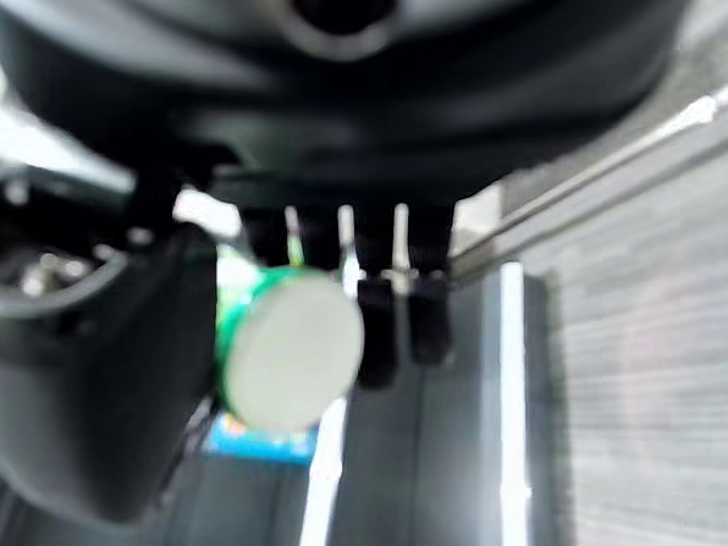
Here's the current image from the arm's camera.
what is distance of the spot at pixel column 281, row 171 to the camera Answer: 6.3 cm
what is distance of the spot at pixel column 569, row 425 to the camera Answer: 71.1 cm
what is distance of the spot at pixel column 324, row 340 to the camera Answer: 9.2 cm
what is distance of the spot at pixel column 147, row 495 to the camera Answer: 7.3 cm
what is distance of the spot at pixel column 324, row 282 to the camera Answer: 8.9 cm
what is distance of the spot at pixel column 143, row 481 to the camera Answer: 7.0 cm
